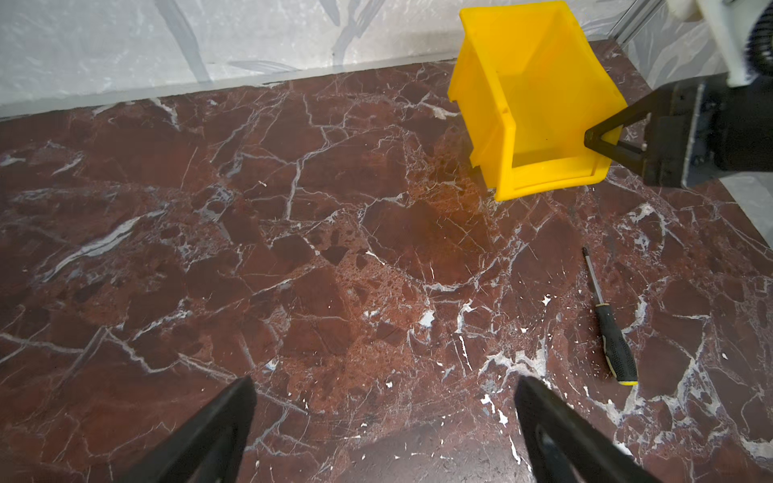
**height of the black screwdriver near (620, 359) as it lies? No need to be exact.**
1 in

